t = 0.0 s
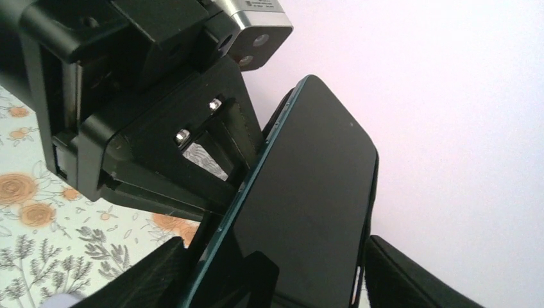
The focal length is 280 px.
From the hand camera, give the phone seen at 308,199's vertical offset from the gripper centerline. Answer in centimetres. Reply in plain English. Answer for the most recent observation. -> 0.3cm up in the tool frame.
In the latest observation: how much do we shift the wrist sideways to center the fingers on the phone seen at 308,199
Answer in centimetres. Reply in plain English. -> Maybe 1.3cm to the right.
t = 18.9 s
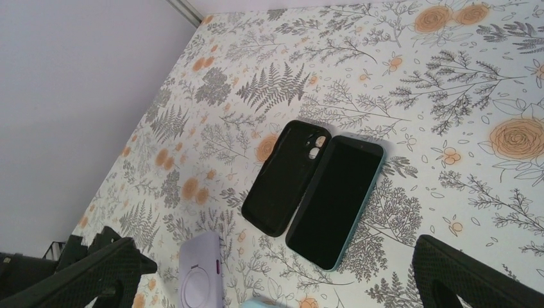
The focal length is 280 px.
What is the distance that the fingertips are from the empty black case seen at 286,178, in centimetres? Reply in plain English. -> Around 26.8cm to the empty black case seen at 286,178.
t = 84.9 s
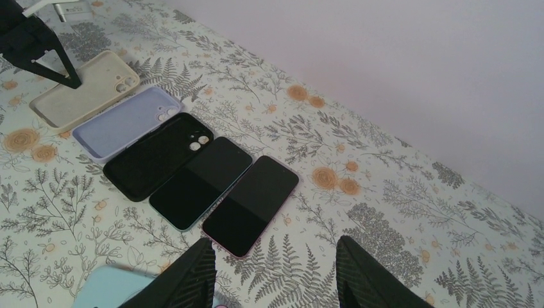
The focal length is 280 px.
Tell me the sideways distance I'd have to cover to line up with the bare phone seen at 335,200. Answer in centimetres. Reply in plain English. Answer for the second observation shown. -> It comes to 6.2cm to the right.
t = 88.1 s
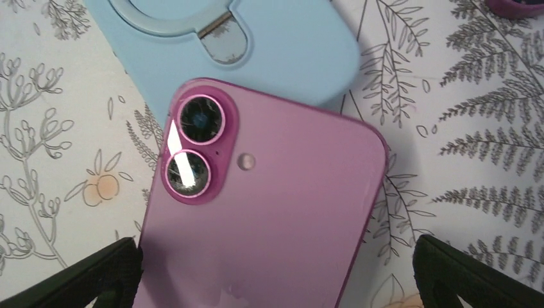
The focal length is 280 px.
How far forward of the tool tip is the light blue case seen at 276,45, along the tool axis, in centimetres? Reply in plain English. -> Roughly 3.2cm ahead of the tips.
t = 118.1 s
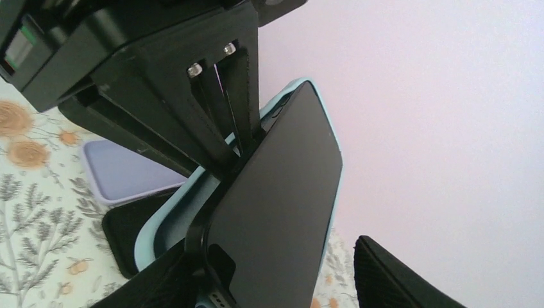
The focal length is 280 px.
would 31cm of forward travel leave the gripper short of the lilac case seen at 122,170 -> no
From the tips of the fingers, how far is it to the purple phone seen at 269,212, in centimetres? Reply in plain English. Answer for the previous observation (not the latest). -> Close to 1.8cm.
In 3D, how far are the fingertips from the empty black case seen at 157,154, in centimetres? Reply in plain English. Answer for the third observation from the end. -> That's about 35.5cm.
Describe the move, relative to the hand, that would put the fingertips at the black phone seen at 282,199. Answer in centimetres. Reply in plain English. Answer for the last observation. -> 0.1cm to the right, 0.3cm up and 2.9cm forward in the gripper frame.
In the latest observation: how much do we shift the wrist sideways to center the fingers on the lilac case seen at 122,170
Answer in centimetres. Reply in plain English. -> My estimate is 17.9cm to the left.
